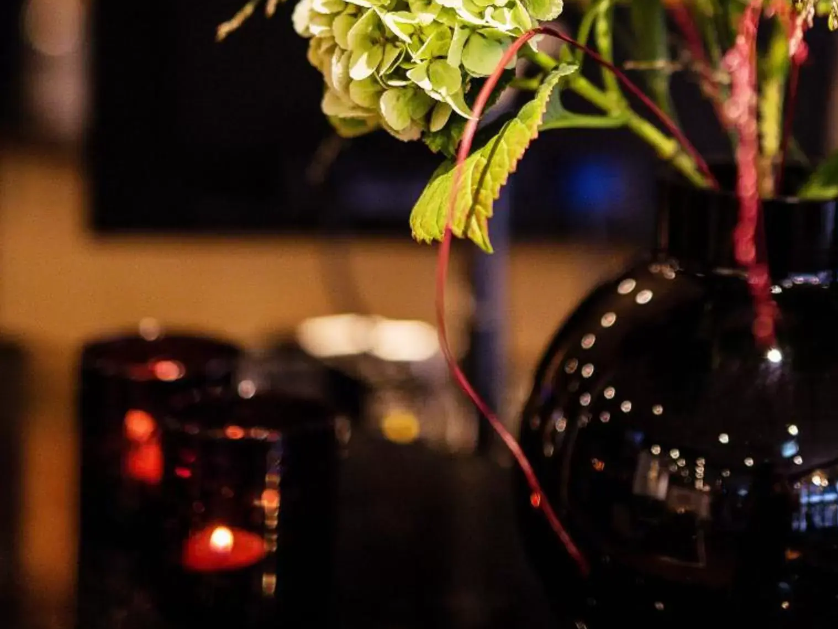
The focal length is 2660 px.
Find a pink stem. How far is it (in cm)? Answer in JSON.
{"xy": [446, 253], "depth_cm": 92.0}
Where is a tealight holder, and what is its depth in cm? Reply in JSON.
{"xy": [249, 512], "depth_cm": 115.7}
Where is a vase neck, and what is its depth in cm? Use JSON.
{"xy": [780, 231], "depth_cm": 108.6}
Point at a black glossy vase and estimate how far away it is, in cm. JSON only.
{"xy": [775, 464], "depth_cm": 104.4}
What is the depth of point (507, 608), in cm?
122.0
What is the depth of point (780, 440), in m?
1.047
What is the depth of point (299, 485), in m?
1.165
